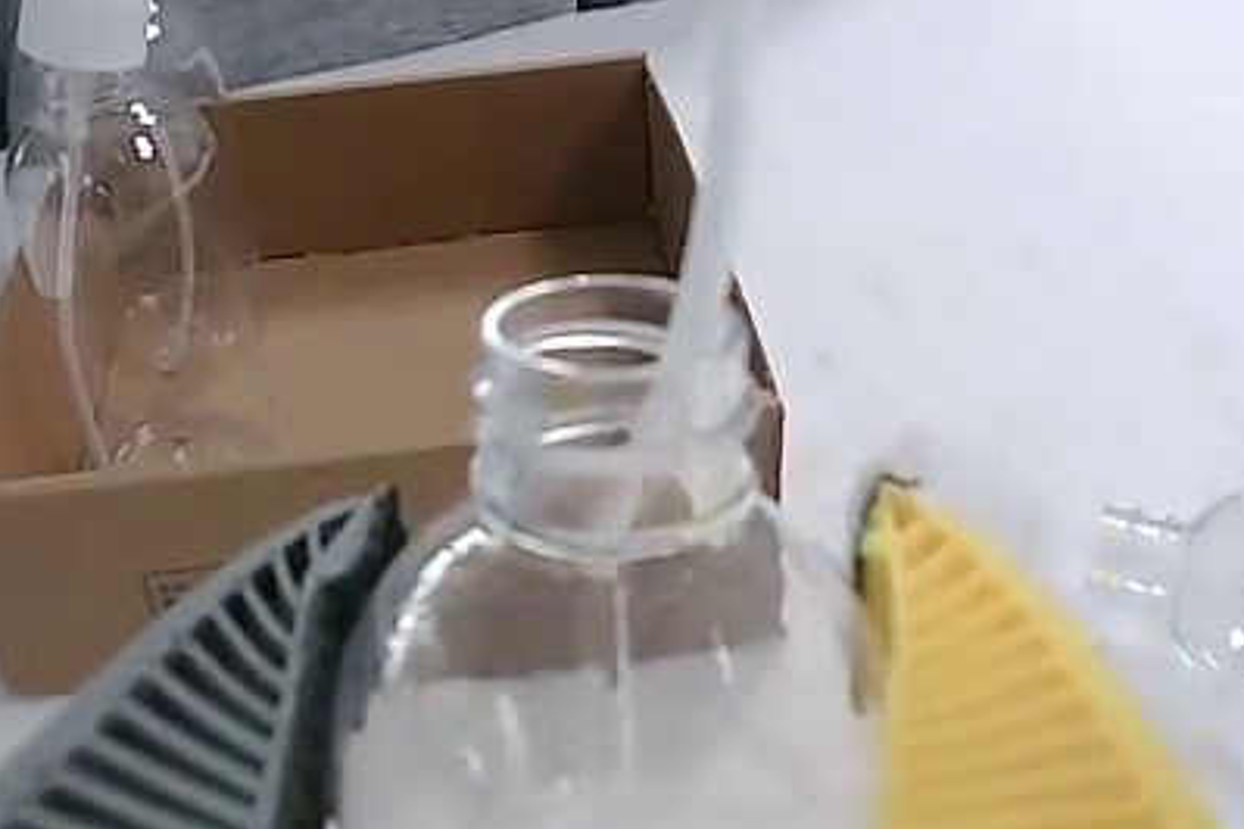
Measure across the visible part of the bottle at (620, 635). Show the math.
Real size ≈ 4.0 cm
Edges: (360, 635), (862, 635)
Size in the image = 862 - 360 = 502 px
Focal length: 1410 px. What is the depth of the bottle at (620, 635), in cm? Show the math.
Distance = focal length * real size / size in the image = 1410 * 4.0 / 502 = 11.2 cm
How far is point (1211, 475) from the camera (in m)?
0.32
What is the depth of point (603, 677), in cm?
11.1
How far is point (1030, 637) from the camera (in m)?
0.10
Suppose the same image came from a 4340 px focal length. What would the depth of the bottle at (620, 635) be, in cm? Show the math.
Distance = focal length * real size / size in the image = 4340 * 4.0 / 502 = 34.6 cm
